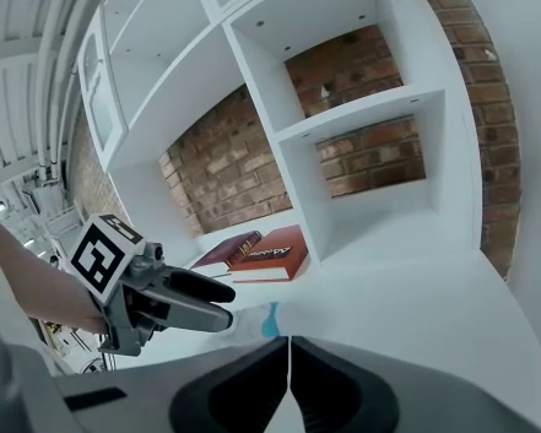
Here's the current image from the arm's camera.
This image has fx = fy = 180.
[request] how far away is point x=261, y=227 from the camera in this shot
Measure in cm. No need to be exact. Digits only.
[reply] 68
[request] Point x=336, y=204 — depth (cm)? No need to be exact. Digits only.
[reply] 52
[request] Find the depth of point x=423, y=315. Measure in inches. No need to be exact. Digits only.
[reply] 6
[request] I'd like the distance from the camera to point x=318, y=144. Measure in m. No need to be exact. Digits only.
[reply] 0.56
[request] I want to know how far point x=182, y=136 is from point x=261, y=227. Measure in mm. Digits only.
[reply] 568
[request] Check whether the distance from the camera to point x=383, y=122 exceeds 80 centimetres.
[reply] nope
